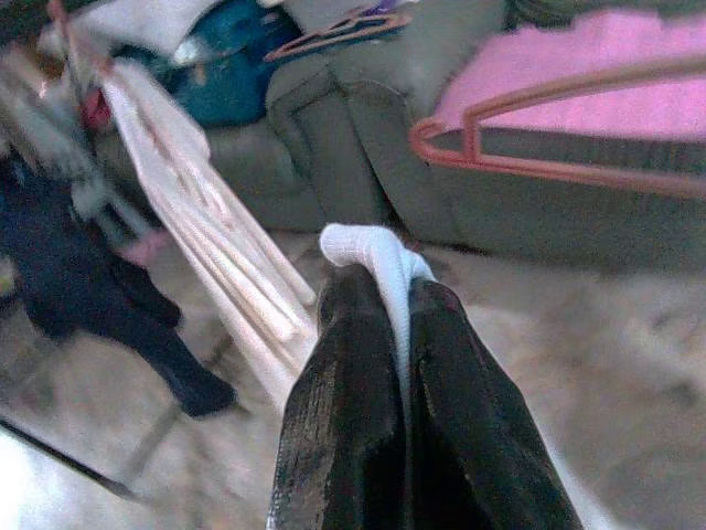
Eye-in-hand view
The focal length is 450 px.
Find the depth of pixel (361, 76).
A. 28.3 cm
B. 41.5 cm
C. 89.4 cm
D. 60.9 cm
C.
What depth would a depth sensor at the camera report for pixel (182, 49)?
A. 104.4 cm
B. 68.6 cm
A.
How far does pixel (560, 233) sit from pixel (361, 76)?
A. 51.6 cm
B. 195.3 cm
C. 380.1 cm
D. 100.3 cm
A.
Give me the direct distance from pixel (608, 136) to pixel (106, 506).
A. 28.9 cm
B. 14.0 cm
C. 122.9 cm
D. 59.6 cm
C.
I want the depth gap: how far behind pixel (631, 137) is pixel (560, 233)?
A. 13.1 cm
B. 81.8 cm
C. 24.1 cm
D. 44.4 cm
C.
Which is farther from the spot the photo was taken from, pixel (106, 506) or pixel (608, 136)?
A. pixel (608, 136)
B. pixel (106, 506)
B.
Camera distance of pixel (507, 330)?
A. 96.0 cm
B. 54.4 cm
A.
